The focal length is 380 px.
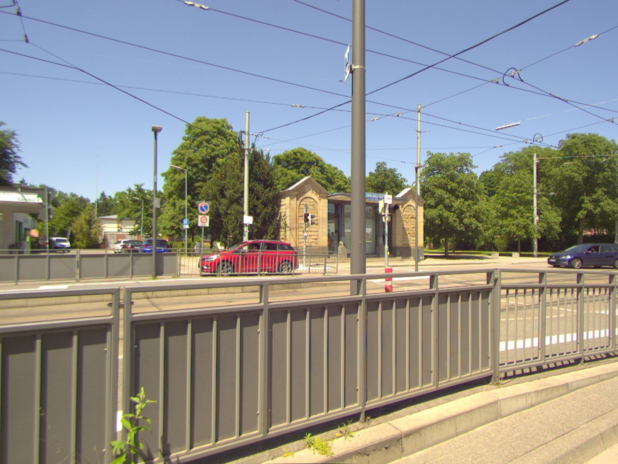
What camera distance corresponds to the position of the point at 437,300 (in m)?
9.31

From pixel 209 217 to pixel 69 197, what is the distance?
53324 mm

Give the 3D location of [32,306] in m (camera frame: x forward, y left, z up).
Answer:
(8.31, 5.99, -1.54)

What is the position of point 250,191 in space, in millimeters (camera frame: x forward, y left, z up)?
(23839, 3660, 2411)

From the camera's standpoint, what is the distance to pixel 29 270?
422 inches

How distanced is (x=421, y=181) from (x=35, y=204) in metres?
29.2

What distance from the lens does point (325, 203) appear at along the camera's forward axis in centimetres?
2535

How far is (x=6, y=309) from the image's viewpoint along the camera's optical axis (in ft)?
25.8

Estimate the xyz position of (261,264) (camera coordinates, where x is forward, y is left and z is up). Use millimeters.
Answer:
(15658, 1969, -1292)

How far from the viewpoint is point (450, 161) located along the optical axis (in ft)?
116

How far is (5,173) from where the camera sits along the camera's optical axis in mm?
25330

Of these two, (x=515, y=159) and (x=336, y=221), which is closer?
(x=336, y=221)

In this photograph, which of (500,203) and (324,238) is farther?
(500,203)

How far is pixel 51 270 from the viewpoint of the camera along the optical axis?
431 inches

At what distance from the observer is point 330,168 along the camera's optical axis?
46.9 metres

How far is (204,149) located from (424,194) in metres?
21.2

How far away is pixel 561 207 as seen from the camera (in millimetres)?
45064

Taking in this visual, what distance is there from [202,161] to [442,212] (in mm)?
22632

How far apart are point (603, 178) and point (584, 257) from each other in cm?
2954

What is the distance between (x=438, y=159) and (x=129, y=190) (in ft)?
148

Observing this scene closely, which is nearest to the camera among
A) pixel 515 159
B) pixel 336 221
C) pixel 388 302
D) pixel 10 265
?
pixel 388 302

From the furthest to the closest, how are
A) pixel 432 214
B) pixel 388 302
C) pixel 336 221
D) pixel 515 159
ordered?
pixel 515 159
pixel 432 214
pixel 336 221
pixel 388 302

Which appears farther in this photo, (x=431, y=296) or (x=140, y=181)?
(x=140, y=181)
